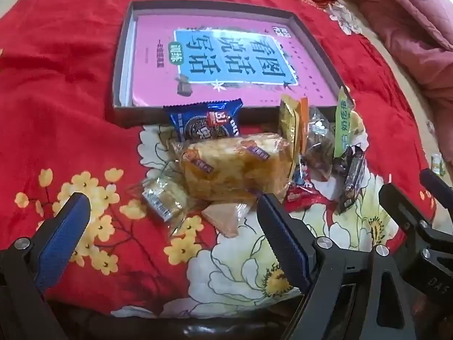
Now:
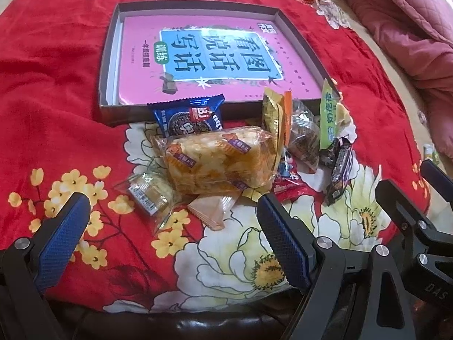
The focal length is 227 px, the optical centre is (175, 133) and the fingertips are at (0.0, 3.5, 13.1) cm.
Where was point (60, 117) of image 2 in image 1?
[71, 116]
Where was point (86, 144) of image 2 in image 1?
[98, 145]
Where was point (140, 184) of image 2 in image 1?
[154, 189]
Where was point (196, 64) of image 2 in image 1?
[211, 66]
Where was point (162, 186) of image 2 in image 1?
[177, 191]
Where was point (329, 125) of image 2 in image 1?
[343, 133]
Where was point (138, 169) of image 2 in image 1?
[152, 172]
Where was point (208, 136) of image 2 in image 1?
[226, 142]
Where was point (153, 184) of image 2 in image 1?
[168, 189]
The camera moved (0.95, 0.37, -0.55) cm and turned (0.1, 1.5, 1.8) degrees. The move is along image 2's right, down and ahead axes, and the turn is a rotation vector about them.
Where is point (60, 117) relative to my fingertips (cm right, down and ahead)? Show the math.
Same point in image 1: (71, 116)
Lens distortion: too large to triangulate
Depth by eye ≈ 22.0 cm
Right of the camera ≈ -12.3 cm
Down from the camera ≈ -1.7 cm
From the fingertips = (right, down, depth) − fingertips = (-12.3, -1.7, 22.0) − (0.0, 3.5, 13.1) = (-12.3, -5.2, 8.9) cm
Between the fingers? no
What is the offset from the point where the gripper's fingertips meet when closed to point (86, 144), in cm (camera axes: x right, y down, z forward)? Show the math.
Same point in image 1: (98, 145)
Lens distortion: small
Corrected for the turn = (98, 145) rotated by (-0.1, -1.5, -1.8) degrees = (92, 148)
Shift in x = 92 − 86 = 6 px, too small to triangulate
Depth by eye ≈ 21.5 cm
Right of the camera ≈ -9.0 cm
Down from the camera ≈ 1.1 cm
From the fingertips = (right, down, depth) − fingertips = (-9.0, 1.1, 21.5) − (0.0, 3.5, 13.1) = (-9.0, -2.4, 8.4) cm
Between the fingers? no
